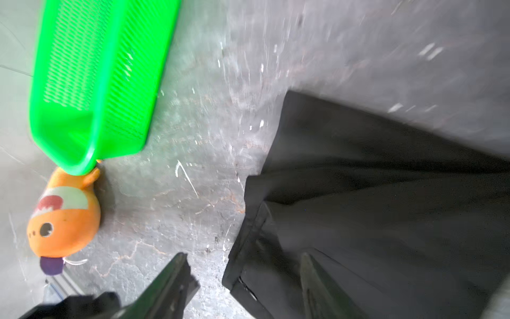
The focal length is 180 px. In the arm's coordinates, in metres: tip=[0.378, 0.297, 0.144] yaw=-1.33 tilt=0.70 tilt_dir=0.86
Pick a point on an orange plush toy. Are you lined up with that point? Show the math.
Orange plush toy: at (63, 220)
Where the gripper would land if lowered straight down: (294, 215)
Error right in the image ≈ -0.381 m
Error up in the image ≈ -0.030 m
Image right, in the arm's axes = (cos(yaw), sin(yaw)) = (cos(-1.33), sin(-1.33)) = (0.238, -0.971)
Image up, in the arm's axes = (-sin(yaw), cos(yaw)) = (0.971, 0.238)
Move = error right * image right + error up * image up = -0.381 * (0.238, -0.971) + (-0.030) * (0.971, 0.238) = (-0.120, 0.363) m
Goal = tip + move = (0.378, 0.297) + (-0.120, 0.363) = (0.258, 0.660) m
Length of the move = sqrt((-0.120)^2 + 0.363^2) = 0.382 m
Lined up (within 0.02 m)? 0.382 >= 0.02, so no
